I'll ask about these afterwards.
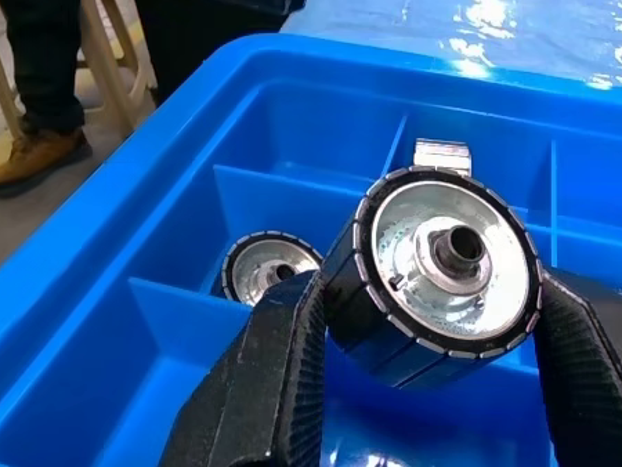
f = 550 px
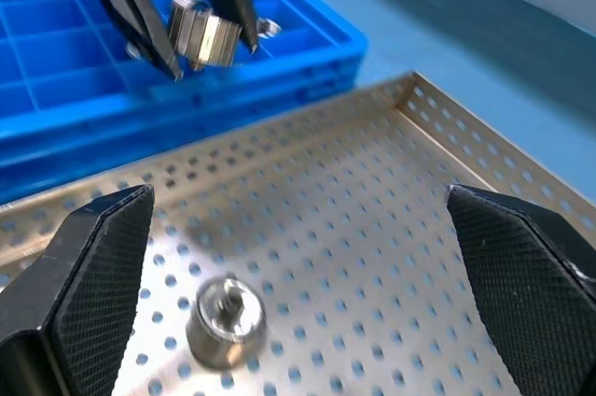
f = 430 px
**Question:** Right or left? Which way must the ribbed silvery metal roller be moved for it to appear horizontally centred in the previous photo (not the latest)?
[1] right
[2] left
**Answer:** 2

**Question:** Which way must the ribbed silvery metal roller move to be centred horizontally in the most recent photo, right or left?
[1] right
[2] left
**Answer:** 1

